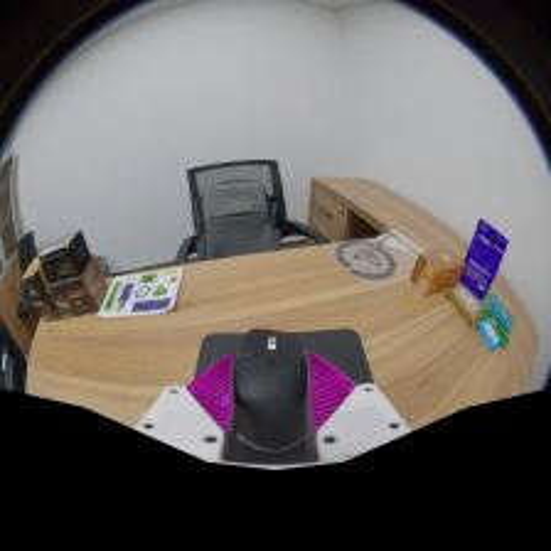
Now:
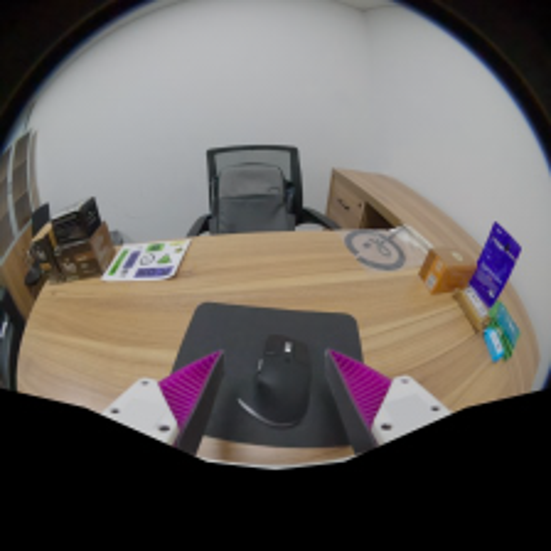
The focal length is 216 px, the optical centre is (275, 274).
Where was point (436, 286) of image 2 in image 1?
[428, 289]
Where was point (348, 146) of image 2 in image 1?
[325, 153]
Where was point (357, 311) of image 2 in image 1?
[358, 324]
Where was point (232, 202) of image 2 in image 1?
[217, 222]
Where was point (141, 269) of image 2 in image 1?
[137, 302]
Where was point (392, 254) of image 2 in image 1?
[382, 263]
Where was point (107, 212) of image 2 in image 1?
[90, 238]
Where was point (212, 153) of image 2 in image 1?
[193, 173]
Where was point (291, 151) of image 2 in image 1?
[271, 164]
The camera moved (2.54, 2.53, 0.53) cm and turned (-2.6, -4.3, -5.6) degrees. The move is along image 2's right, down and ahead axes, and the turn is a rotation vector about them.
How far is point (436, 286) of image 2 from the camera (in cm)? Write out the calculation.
Match in image 1: (428, 289)
Lens distortion: too large to triangulate
Estimated depth ≈ 35.8 cm
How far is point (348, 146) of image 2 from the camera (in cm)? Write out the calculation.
Match in image 1: (325, 153)
Lens distortion: too large to triangulate
Estimated depth ≈ 135.0 cm
